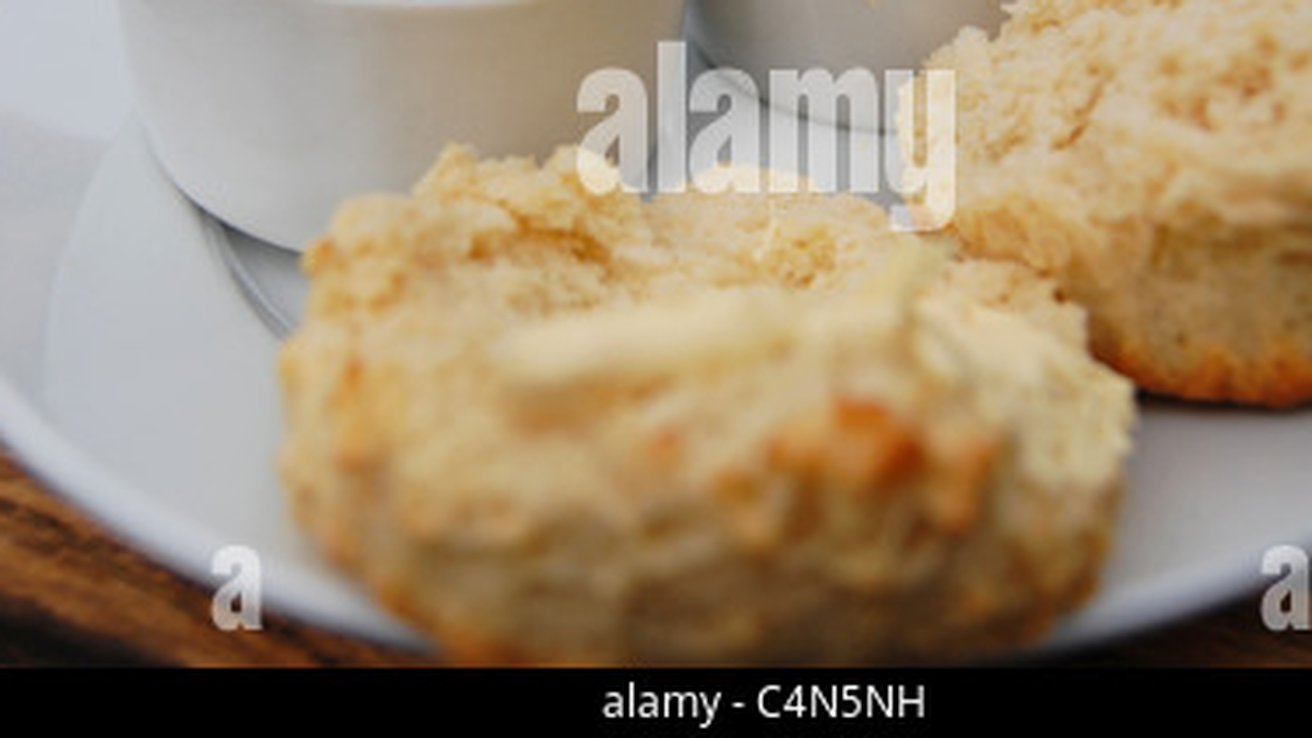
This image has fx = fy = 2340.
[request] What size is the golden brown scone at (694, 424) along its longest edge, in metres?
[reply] 0.071 m
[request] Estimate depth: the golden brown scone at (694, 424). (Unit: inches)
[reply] 7.6 in
